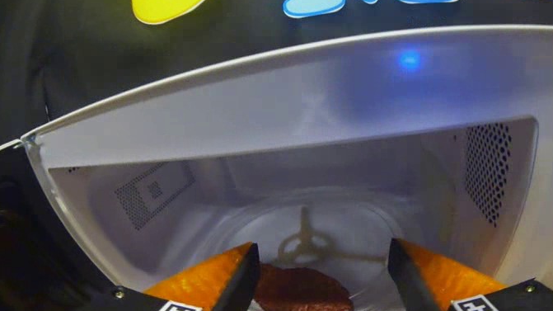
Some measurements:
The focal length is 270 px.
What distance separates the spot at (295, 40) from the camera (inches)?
Approximately 17.6 inches
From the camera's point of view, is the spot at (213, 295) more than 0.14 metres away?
No
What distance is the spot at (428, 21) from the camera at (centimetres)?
Approximately 36.1 centimetres
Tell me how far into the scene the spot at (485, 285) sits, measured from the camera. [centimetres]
Approximately 7.4 centimetres
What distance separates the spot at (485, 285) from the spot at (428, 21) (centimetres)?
Approximately 47.5 centimetres
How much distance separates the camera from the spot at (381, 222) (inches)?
Approximately 9.9 inches
